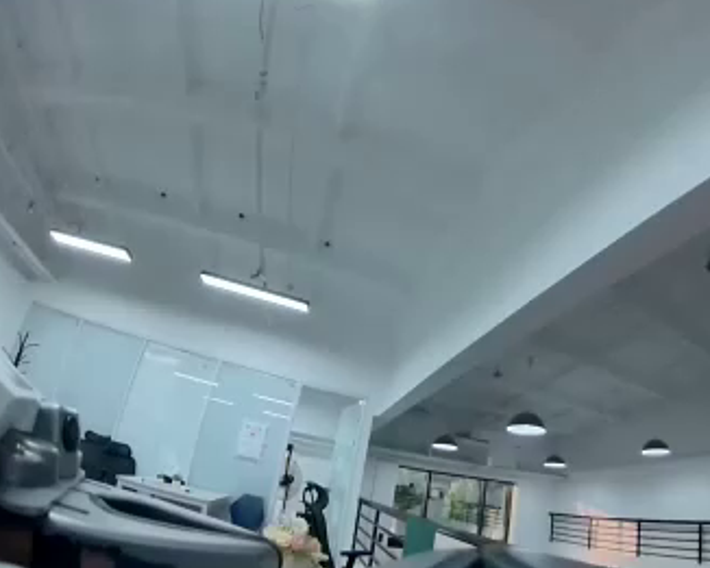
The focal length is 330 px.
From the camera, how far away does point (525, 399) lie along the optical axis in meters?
5.480

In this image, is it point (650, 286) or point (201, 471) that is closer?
point (650, 286)

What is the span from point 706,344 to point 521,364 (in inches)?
113.67

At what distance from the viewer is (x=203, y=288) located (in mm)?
4992

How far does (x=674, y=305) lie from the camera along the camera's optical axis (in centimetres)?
258.2

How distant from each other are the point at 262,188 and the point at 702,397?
748.4 cm

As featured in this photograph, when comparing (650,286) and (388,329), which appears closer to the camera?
(650,286)

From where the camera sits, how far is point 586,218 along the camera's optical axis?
1234mm

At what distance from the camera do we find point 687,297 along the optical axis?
2409 mm

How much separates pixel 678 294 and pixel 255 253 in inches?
203.48

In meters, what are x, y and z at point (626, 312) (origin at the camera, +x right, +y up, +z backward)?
(3.131, -0.158, -3.005)

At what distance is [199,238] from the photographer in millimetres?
4600

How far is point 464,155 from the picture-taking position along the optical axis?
2.775 m

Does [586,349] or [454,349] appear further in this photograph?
[586,349]

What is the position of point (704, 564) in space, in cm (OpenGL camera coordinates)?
(531.9, -432.8, -186.1)

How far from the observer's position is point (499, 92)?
226.6 centimetres

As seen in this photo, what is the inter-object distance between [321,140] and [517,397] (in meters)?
5.354

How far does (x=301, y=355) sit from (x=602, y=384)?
4.995 metres

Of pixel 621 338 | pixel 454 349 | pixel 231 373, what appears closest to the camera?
pixel 454 349

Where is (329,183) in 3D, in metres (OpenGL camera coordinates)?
(-0.271, 1.001, -3.518)

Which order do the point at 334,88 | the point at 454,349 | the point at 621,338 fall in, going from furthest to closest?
the point at 621,338
the point at 334,88
the point at 454,349

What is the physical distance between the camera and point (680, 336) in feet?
9.277

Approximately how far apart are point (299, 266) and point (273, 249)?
400mm
